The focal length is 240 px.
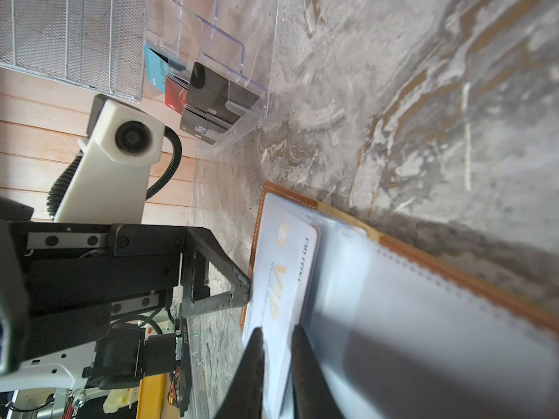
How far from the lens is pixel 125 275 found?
0.16 meters

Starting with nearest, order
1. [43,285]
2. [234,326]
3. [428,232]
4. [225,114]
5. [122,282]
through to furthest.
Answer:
[428,232]
[43,285]
[122,282]
[234,326]
[225,114]

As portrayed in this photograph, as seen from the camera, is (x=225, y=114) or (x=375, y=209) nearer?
(x=375, y=209)

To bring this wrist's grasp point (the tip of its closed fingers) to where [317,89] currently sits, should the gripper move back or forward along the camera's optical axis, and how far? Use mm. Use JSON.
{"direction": "forward", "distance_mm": 28}

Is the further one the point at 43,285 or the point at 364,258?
the point at 43,285

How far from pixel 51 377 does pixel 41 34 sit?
0.53 m

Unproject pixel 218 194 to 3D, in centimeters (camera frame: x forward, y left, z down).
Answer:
(32.0, 8.5, -1.9)

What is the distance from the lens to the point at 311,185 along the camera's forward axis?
12.0 centimetres

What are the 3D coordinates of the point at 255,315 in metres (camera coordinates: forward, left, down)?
(0.140, 0.015, 0.059)

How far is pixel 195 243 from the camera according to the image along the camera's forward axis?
0.592ft

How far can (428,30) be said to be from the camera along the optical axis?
71mm

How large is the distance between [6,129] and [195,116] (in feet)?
1.82

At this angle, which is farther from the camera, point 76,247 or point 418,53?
point 76,247

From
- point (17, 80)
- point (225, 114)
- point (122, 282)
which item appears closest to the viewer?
point (122, 282)

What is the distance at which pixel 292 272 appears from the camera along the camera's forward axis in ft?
0.34

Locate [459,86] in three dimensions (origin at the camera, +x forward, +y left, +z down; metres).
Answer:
(0.063, -0.048, -0.031)

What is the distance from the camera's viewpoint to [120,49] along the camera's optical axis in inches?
17.79

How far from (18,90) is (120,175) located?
23.64 inches

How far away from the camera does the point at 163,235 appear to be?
17.7 cm

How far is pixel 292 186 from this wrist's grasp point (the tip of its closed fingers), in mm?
76

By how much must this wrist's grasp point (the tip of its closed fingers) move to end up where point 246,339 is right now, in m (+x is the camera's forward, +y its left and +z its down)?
(0.062, 0.020, 0.032)

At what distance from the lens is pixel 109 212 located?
16.2 centimetres

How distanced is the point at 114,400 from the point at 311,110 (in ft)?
3.81

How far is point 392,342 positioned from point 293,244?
0.05 m

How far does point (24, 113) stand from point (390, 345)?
0.77m

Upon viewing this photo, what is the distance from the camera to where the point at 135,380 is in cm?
37.6

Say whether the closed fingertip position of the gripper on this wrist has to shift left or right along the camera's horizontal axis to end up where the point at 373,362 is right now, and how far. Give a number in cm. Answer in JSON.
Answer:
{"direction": "right", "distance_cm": 2.9}
